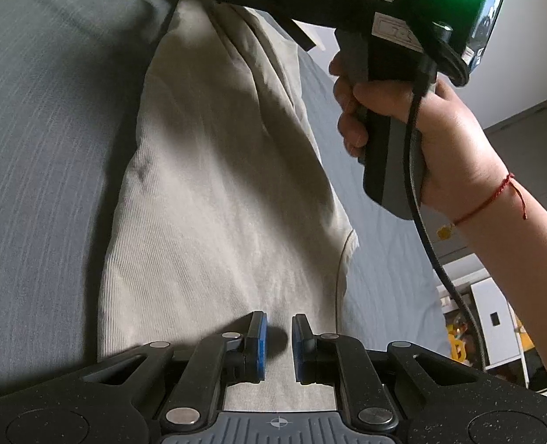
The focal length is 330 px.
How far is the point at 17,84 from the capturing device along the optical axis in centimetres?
12.2

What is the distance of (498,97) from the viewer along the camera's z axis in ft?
6.488

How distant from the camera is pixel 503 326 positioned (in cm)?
151.3

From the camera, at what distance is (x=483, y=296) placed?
1.666 m

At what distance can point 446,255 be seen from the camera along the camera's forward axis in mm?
2242

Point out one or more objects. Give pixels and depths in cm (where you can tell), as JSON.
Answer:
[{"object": "grey bed", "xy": [16, 123], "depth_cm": 11.8}, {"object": "cream trousers", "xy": [218, 184]}]

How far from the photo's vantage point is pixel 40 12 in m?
0.142
